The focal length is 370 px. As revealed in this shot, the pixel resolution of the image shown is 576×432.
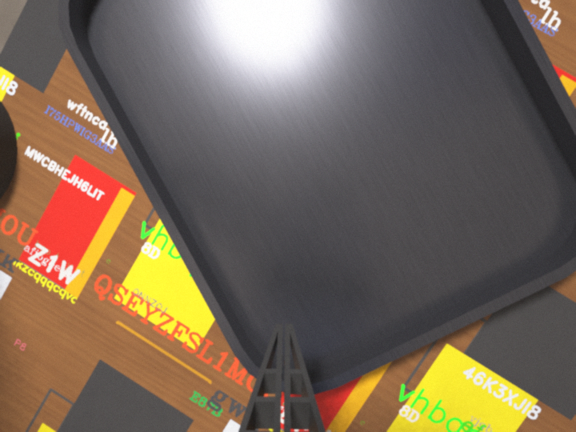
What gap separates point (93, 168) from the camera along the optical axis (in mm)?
218

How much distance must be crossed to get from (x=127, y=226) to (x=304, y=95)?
0.13 meters

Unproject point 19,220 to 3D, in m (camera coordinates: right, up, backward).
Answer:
(-0.163, -0.003, -0.224)

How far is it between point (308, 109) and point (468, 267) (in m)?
0.12

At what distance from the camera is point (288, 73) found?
203mm

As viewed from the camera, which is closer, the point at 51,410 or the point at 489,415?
the point at 489,415

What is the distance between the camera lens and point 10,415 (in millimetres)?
232

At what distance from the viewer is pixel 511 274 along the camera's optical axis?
19.9 cm

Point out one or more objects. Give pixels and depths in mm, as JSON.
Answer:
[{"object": "tray", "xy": [341, 162], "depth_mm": 203}]

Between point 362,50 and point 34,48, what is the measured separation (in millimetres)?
191

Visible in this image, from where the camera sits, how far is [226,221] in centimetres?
21.1

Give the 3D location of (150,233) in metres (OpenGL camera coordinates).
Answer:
(-0.081, -0.010, -0.218)

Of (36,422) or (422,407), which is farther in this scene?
(36,422)

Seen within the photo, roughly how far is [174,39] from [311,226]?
0.13m

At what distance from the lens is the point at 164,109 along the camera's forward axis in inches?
8.26

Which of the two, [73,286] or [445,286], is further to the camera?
[73,286]

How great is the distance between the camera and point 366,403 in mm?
213

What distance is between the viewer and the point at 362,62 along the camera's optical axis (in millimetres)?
199
